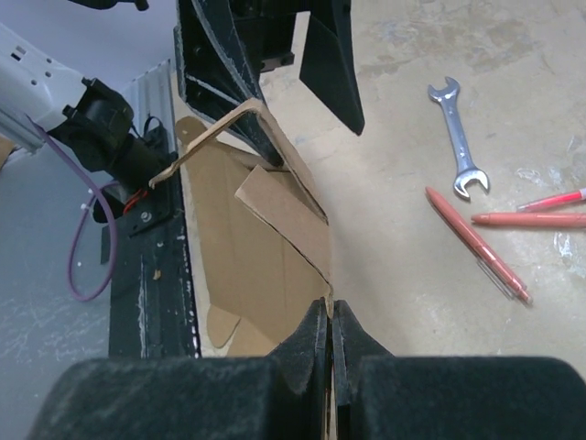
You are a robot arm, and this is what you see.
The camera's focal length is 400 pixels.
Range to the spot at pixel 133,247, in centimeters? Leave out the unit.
54
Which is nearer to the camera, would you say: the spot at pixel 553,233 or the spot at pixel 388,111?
spot at pixel 553,233
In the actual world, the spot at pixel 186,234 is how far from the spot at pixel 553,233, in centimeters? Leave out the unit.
41
